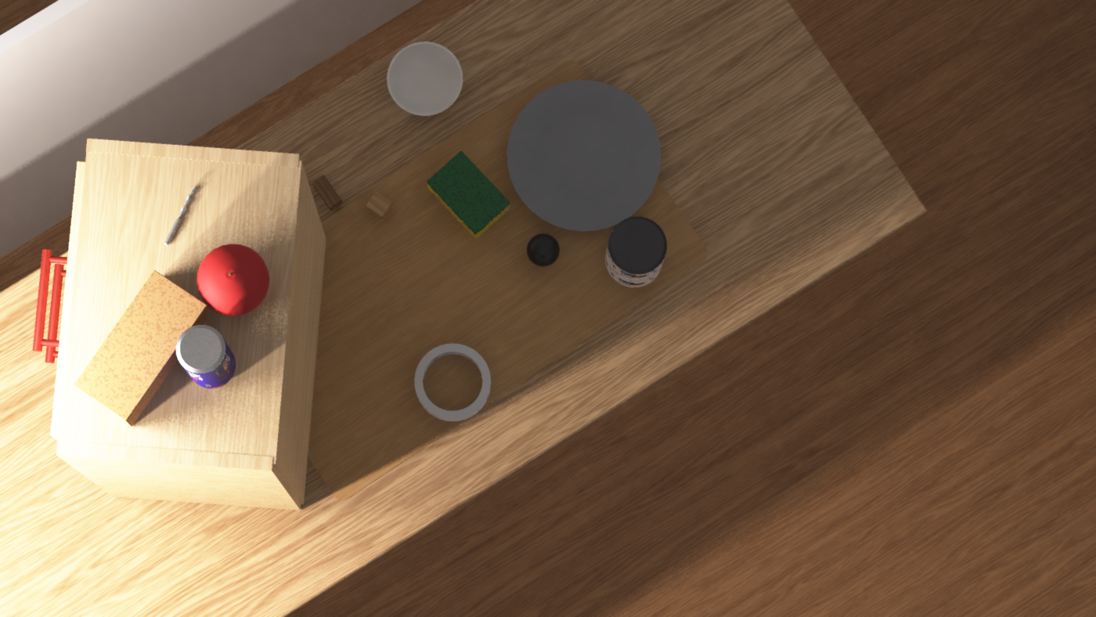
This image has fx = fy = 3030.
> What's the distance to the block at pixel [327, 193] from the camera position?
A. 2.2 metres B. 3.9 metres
B
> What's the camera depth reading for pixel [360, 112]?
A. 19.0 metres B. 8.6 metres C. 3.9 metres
C
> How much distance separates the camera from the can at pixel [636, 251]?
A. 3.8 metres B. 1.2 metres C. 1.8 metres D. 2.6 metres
A
